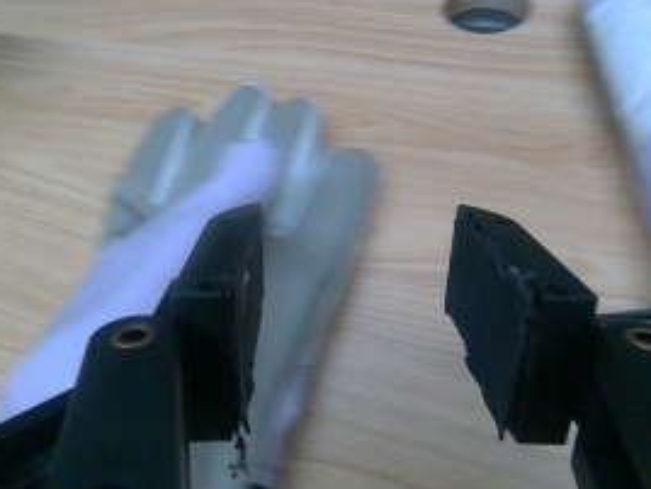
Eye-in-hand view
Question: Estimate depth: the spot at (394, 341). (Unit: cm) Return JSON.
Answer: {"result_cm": 20.3}

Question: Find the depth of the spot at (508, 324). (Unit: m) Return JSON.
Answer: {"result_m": 0.081}

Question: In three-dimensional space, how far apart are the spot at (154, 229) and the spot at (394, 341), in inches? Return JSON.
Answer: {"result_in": 3.9}

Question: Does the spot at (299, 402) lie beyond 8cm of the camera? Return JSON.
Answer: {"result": true}

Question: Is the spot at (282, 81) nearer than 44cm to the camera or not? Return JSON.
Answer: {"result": true}

